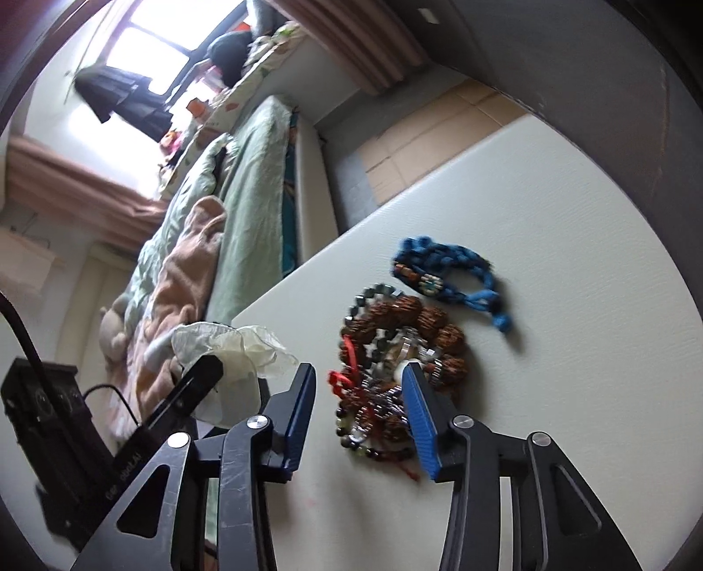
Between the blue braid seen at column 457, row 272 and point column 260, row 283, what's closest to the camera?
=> blue braid seen at column 457, row 272
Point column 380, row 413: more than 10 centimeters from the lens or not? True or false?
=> True.
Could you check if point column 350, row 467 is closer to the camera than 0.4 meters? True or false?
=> True.
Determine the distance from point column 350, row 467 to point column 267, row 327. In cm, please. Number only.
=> 17.9
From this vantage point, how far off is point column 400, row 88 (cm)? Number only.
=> 111.3
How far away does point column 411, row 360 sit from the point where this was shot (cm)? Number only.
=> 15.7
